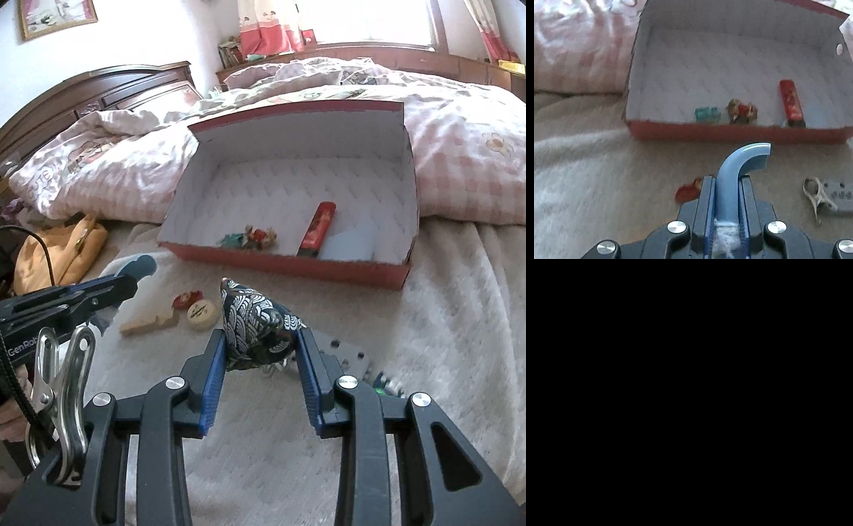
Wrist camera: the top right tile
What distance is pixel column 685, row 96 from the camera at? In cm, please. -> 27.1
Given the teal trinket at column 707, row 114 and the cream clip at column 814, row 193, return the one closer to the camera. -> cream clip
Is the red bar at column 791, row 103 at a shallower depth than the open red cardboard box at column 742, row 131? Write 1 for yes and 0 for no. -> 0
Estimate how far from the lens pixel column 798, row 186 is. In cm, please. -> 22.0
